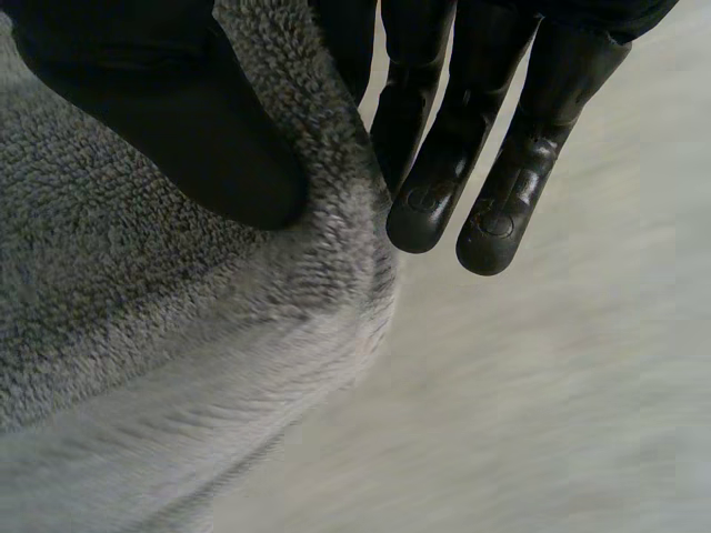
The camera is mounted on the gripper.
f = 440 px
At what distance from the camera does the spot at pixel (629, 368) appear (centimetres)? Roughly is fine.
56 centimetres.
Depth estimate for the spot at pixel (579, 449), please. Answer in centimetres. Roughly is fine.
58 centimetres.
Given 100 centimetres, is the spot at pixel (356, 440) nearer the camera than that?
Yes.
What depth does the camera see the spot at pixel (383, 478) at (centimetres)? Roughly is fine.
58 centimetres.
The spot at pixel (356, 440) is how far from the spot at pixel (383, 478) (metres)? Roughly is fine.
0.06 metres.
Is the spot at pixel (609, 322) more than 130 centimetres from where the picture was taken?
No.
